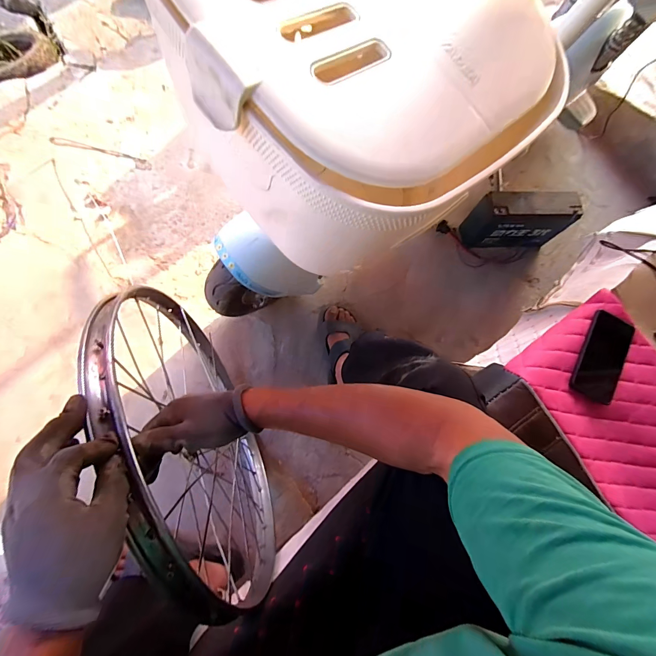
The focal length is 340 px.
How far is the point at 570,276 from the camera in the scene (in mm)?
796

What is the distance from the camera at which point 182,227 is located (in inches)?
37.99

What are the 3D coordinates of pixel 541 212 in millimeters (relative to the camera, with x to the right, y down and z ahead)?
(565, -306, 896)

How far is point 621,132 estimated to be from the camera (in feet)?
3.65

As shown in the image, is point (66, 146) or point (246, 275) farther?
point (66, 146)

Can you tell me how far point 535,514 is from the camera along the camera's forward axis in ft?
0.69

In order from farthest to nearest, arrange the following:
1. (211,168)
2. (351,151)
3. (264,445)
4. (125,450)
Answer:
(211,168)
(264,445)
(125,450)
(351,151)

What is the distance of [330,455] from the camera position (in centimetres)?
81.3

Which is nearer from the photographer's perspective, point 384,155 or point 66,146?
point 384,155

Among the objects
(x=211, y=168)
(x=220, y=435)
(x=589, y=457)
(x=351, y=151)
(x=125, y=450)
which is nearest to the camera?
(x=351, y=151)

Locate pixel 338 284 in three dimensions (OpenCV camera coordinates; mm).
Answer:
(29, -121, 938)

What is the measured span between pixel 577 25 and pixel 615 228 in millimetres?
445

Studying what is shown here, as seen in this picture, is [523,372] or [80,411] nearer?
[80,411]

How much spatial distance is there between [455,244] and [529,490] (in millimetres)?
881

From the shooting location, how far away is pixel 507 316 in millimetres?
948

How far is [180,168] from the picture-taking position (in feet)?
3.34

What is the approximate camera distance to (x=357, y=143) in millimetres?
236

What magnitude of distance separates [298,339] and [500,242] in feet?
2.10

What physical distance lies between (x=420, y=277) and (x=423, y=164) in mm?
754

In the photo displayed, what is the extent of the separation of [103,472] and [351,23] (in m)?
0.43

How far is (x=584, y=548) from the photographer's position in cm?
18.3

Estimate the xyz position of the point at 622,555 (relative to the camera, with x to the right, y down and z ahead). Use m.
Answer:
(0.149, 0.115, 0.170)

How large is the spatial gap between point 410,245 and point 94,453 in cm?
87.5
